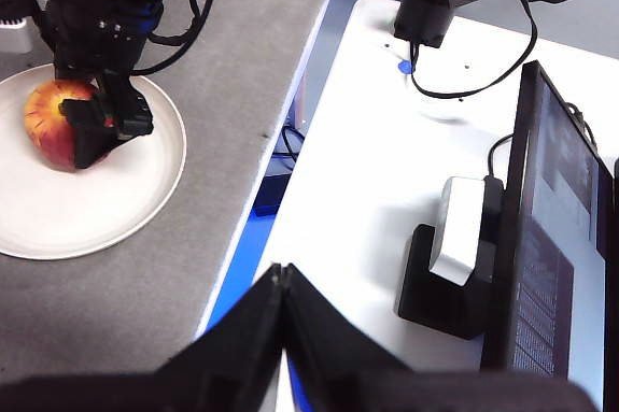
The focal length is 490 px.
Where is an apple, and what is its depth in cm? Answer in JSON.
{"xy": [48, 128], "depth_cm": 39.6}
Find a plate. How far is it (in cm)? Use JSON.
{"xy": [24, 209], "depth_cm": 41.0}
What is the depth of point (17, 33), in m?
0.34
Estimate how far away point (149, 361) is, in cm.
36.8
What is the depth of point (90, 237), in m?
0.41
